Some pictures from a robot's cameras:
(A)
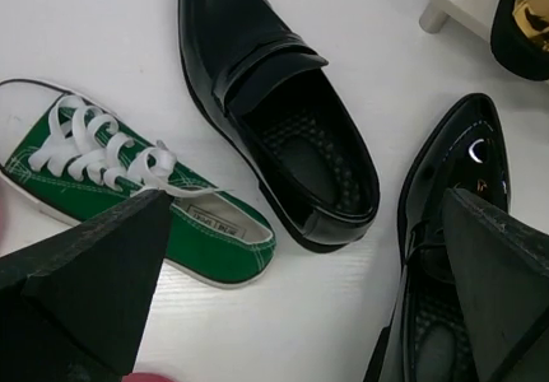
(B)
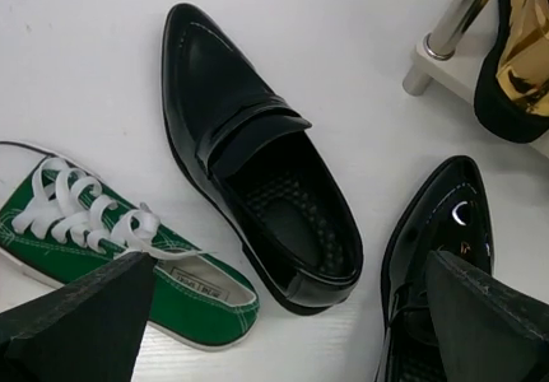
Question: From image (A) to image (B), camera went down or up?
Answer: Up

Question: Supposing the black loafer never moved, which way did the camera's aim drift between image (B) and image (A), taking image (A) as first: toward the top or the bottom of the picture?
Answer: The top

